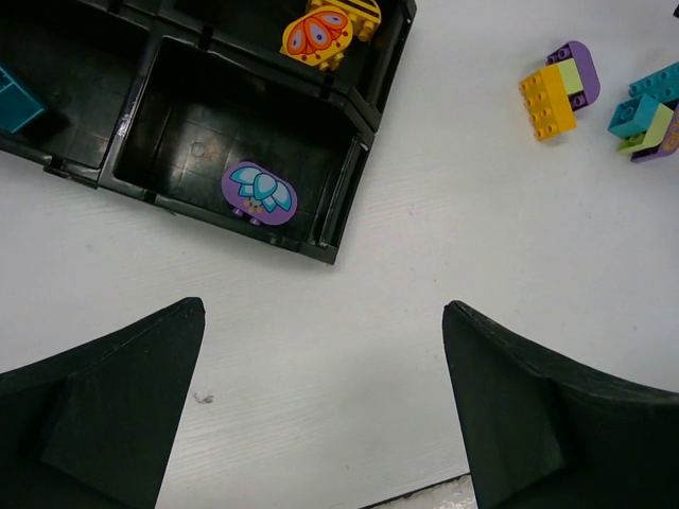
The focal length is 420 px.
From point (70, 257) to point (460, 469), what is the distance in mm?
408

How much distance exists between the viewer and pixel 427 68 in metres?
0.395

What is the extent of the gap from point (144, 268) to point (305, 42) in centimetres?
23.2

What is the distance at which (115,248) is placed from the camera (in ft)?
1.149

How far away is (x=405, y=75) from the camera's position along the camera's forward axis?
39.2cm

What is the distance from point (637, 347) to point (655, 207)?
5.94 inches

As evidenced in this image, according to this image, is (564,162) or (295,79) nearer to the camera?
(295,79)

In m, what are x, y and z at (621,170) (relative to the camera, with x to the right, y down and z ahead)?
(0.301, -0.095, 0.431)

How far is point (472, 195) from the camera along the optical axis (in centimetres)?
40.4

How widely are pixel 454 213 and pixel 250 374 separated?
243mm

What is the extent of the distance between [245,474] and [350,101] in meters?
0.330

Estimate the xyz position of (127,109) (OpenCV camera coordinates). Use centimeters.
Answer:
(-13.7, -10.0, 27.2)

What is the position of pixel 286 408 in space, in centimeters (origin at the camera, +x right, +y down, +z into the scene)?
(-4.4, 13.4, 37.6)

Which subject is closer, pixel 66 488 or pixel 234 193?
pixel 66 488

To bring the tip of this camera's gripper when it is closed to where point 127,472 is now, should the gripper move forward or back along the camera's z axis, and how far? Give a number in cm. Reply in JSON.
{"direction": "back", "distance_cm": 5.2}

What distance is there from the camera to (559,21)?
16.46 inches

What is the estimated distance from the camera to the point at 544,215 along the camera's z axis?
417 millimetres

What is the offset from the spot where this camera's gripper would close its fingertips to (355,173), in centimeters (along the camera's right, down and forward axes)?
(2.3, -9.1, 20.3)

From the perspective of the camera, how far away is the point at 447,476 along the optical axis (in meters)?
0.402

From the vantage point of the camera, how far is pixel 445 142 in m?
0.399

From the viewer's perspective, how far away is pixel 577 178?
42.3 cm

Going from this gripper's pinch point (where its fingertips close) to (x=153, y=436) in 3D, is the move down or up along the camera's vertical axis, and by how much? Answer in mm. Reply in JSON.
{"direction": "down", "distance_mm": 30}

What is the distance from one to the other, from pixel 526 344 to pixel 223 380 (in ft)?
1.031

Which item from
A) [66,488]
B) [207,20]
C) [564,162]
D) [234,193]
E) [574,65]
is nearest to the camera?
[66,488]

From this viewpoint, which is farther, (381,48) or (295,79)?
(381,48)

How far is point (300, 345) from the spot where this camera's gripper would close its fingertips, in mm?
237

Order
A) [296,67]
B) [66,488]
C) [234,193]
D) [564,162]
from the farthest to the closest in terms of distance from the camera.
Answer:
[564,162], [234,193], [296,67], [66,488]
